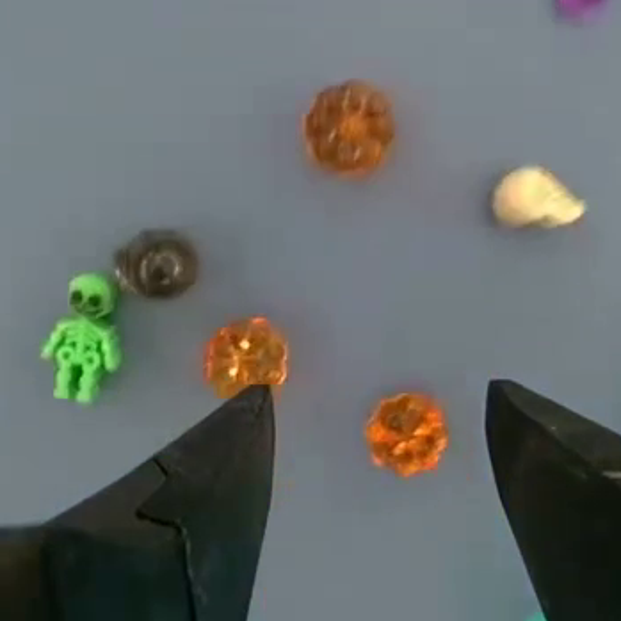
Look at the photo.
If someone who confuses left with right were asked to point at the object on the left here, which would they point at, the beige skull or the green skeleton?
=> the beige skull
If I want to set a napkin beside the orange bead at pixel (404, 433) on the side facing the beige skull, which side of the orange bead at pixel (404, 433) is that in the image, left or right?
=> right
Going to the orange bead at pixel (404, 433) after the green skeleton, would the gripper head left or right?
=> right
